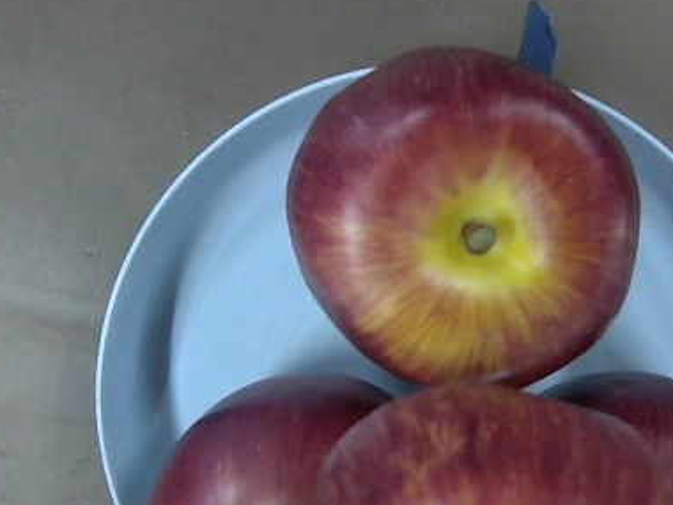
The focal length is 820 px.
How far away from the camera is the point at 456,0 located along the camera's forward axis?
0.228 meters

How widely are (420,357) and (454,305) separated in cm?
1.3

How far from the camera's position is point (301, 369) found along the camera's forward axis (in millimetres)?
238

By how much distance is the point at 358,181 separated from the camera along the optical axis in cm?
16.5

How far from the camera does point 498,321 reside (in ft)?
0.543

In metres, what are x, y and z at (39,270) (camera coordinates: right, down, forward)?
(-0.087, 0.005, 0.250)

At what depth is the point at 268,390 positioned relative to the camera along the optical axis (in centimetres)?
20.7

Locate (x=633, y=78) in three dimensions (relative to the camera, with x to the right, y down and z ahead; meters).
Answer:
(0.083, -0.049, 0.225)

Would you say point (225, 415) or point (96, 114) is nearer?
point (225, 415)

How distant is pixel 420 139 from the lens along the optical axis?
16.2 centimetres

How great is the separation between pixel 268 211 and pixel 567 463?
14.0 cm

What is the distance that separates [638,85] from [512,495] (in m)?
0.155

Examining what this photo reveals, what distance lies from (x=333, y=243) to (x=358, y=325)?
1.8 centimetres

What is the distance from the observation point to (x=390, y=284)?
0.547ft

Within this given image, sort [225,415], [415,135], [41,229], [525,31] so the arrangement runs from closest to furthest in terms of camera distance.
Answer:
[415,135] → [225,415] → [525,31] → [41,229]

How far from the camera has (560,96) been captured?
16.7 cm

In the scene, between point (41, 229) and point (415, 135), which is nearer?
point (415, 135)

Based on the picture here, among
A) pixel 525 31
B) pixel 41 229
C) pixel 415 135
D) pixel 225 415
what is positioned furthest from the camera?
pixel 41 229

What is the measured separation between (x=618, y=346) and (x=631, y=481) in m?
0.125

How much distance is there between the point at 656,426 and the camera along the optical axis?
17.6cm

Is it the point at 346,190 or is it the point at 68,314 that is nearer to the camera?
the point at 346,190

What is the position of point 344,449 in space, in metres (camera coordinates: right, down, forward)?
(0.001, 0.031, 0.129)
